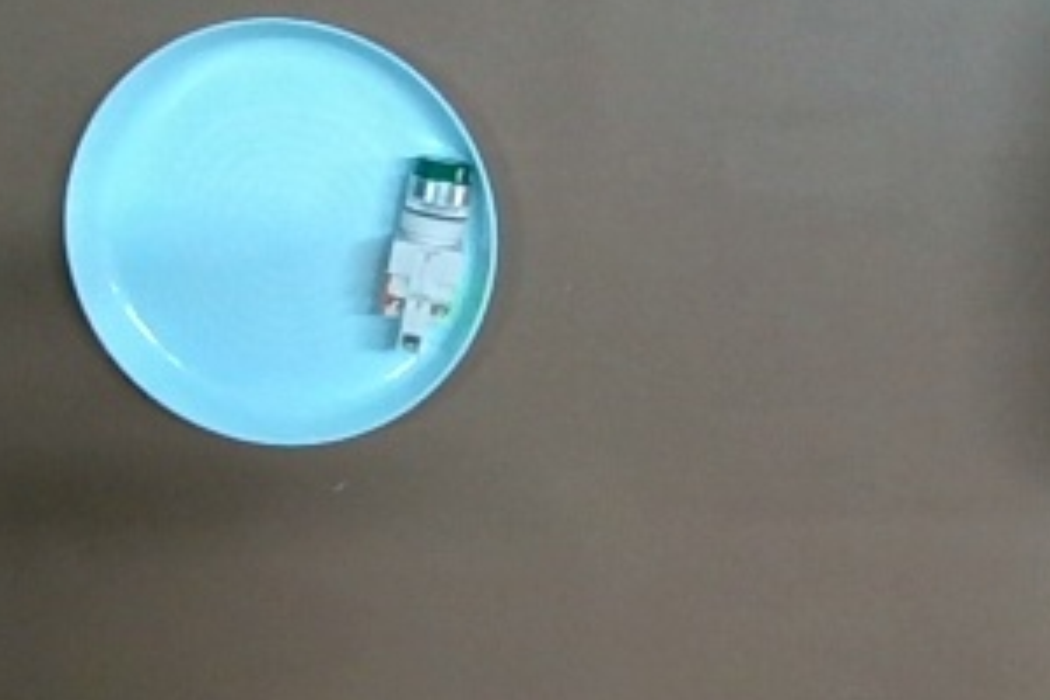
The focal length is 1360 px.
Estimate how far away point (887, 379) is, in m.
0.611
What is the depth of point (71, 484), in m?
0.632
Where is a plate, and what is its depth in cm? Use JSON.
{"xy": [239, 169], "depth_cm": 58.7}
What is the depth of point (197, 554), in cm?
64.1
